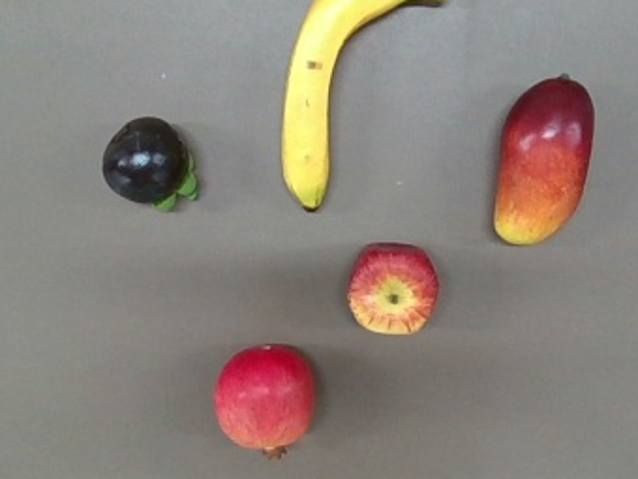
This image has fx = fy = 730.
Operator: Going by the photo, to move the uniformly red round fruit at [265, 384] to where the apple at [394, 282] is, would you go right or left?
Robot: right
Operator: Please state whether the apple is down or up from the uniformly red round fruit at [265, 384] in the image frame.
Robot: up
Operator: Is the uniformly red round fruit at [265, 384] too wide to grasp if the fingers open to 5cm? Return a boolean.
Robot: true
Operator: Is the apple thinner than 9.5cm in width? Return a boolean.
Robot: true
